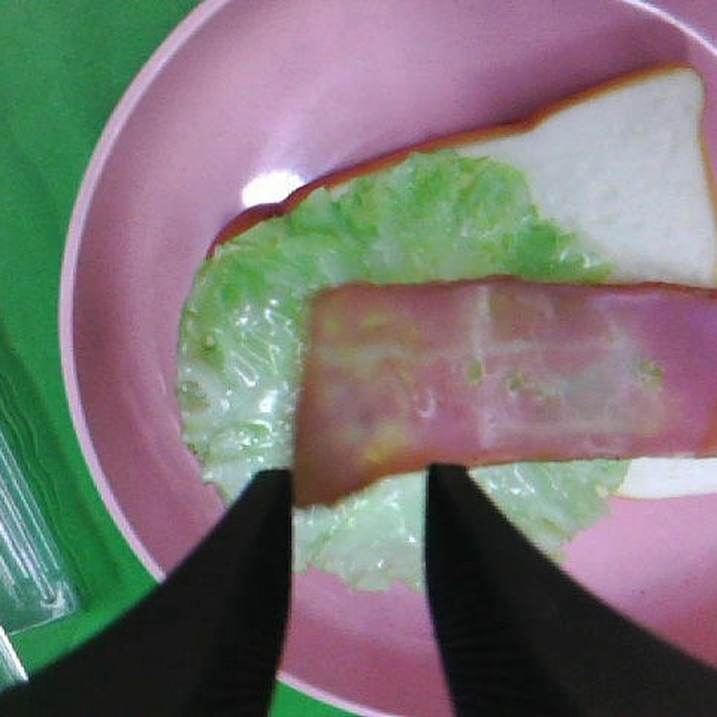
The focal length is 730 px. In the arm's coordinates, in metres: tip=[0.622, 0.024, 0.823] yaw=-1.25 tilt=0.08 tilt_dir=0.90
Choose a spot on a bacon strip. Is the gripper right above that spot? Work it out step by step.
Bacon strip: at (481, 372)
Going straight down, the gripper lands at: (359, 407)
Offset right in the picture ≈ 0.028 m
Offset up in the picture ≈ 0.007 m
Picture right, in the arm's axes = (cos(yaw), sin(yaw)) = (cos(-1.25), sin(-1.25)) = (0.315, -0.949)
Picture up, in the arm's axes = (-sin(yaw), cos(yaw)) = (0.949, 0.315)
Move = offset right × picture right + offset up × picture up = 0.028 × (0.315, -0.949) + 0.007 × (0.949, 0.315) = (0.015, -0.024) m
Target = tip + move = (0.622, 0.024) + (0.015, -0.024) = (0.637, 0.000) m
Length of the move = √(0.015² + (-0.024)²) = 0.028 m
Lined up (within 0.02 m)? 0.028 ≥ 0.02, so no
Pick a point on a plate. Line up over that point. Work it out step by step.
Plate: at (262, 97)
Going straight down, the gripper lands at: (359, 407)
Offset right in the picture ≈ -0.026 m
Offset up in the picture ≈ 0.065 m
Picture right, in the arm's axes = (cos(yaw), sin(yaw)) = (cos(-1.25), sin(-1.25)) = (0.315, -0.949)
Picture up, in the arm's axes = (-sin(yaw), cos(yaw)) = (0.949, 0.315)
Move = offset right × picture right + offset up × picture up = -0.026 × (0.315, -0.949) + 0.065 × (0.949, 0.315) = (0.053, 0.045) m
Target = tip + move = (0.622, 0.024) + (0.053, 0.045) = (0.675, 0.069) m
Length of the move = √(0.053² + 0.045²) = 0.070 m
Lined up already (within 0.02 m)? 0.070 ≥ 0.02, so no
